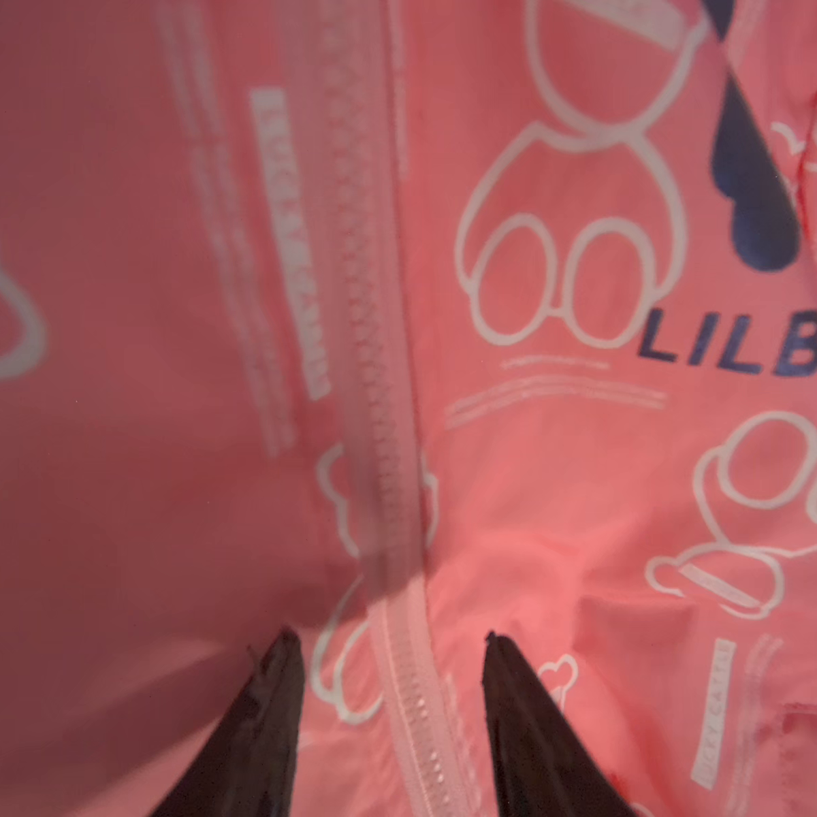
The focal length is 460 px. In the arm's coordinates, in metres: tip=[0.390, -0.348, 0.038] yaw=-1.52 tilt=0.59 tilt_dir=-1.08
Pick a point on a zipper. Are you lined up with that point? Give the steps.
Zipper: at (354, 270)
Going straight down, the gripper lands at: (382, 630)
Error right in the picture ~ -0.007 m
Error up in the picture ~ 0.073 m
Picture right, in the arm's axes = (cos(yaw), sin(yaw)) = (cos(-1.52), sin(-1.52)) = (0.051, -0.999)
Picture up, in the arm's axes = (-sin(yaw), cos(yaw)) = (0.999, 0.051)
Move = error right * picture right + error up * picture up = -0.007 * (0.051, -0.999) + 0.073 * (0.999, 0.051) = (0.073, 0.011) m
New position = tip + move = (0.390, -0.348) + (0.073, 0.011) = (0.463, -0.337) m
Length of the move = sqrt(0.073**2 + 0.011**2) = 0.074 m
Lined up (within 0.02 m)? 0.074 >= 0.02, so no
